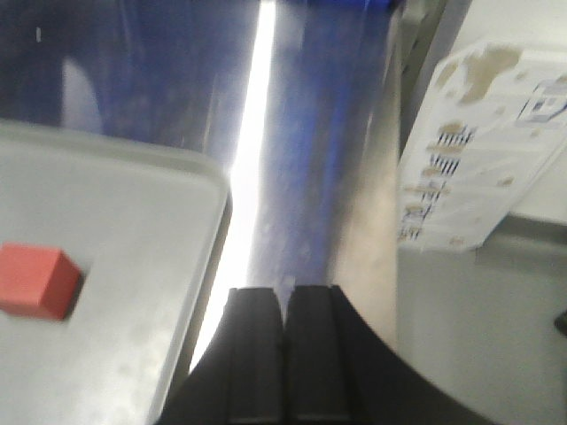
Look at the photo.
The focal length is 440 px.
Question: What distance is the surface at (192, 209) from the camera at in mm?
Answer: It's roughly 319mm from the lens.

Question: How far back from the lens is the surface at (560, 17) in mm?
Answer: I'd say 662mm.

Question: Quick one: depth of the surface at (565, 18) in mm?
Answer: Roughly 662mm from the viewpoint.

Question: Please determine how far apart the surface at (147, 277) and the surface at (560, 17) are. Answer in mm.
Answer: Roughly 704mm.

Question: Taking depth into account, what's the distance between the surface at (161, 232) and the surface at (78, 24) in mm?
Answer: 259mm or so.

